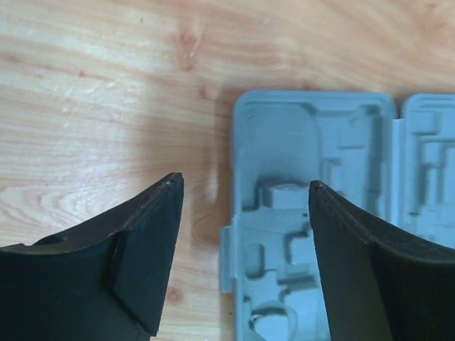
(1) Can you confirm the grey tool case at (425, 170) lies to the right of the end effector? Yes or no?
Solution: yes
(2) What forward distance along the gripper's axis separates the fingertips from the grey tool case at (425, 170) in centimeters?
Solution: 7.2
